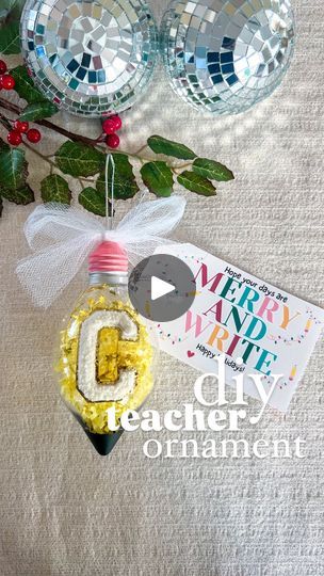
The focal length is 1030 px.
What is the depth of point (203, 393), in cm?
67.8
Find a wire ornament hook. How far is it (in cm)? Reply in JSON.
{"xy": [112, 192], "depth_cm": 66.0}
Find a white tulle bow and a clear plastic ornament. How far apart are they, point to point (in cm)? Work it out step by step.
White tulle bow: pixel (80, 238), depth ≈ 65.9 cm
Clear plastic ornament: pixel (104, 350), depth ≈ 61.4 cm
Offset across the image ≈ 7.2 cm
Depth offset = 65.9 - 61.4 = 4.5 cm
Distance = √(offset across the image² + depth offset²) = √(7.2² + 4.5²) = 8.5 cm
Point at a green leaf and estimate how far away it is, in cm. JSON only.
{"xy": [169, 148], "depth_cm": 66.7}
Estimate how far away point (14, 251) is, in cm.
67.7
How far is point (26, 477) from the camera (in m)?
0.68
